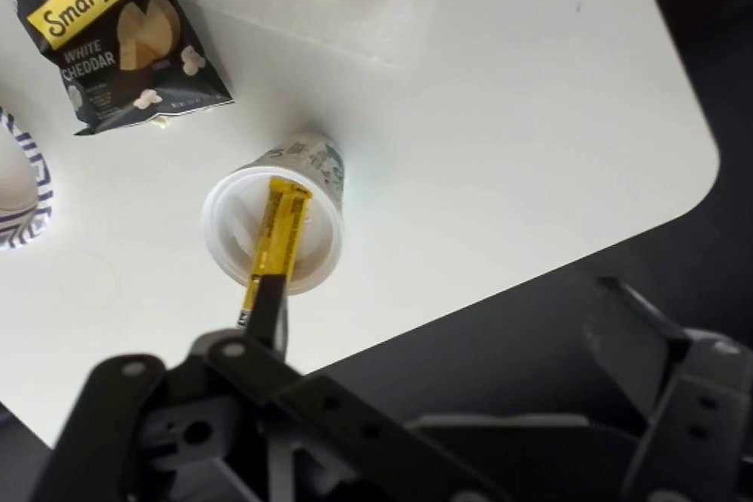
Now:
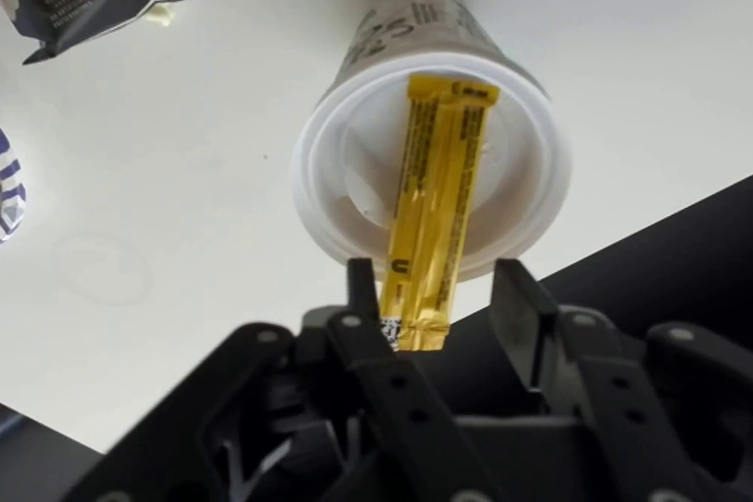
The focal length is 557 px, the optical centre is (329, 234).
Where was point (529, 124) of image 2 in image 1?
[325, 211]
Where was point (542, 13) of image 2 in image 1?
[384, 160]
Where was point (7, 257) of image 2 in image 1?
[26, 255]
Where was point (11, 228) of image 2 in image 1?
[35, 234]
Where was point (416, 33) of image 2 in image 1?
[279, 157]
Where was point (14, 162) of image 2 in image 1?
[50, 191]
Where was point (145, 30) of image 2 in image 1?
[151, 129]
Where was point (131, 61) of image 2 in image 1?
[139, 145]
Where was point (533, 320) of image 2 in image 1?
on the gripper
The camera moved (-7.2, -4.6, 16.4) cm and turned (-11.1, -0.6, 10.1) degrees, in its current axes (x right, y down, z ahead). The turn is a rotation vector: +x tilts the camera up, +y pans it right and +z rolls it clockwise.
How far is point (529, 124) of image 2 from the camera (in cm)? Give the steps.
Match in image 1: (325, 211)
Lens distortion: small
With the camera's turn undone = (325, 211) rotated by (11.1, 0.6, -10.1) degrees = (317, 102)
Disparity in x = 317 - 529 = -212 px
Pixels from centre = 317 - 329 = -12 px
Depth = (focal length * move right - pixels from centre * move ahead) / disparity = (557 * (-7.2) - (-12) * 16.4) / (-212) = (-4010.4 - (-196.8)) / (-212) = -3813.6 / (-212) = 18.0 cm
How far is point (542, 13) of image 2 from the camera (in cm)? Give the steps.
Match in image 1: (384, 160)
Lens distortion: small
With the camera's turn undone = (384, 160) rotated by (11.1, 0.6, -10.1) degrees = (368, 37)
Disparity in x = 368 - 542 = -174 px
Pixels from centre = 368 - 329 = 39 px
Depth = (focal length * move right - pixels from centre * move ahead) / disparity = (557 * (-7.2) - 39 * 16.4) / (-174) = (-4010.4 - 639.6) / (-174) = -4650 / (-174) = 26.7 cm
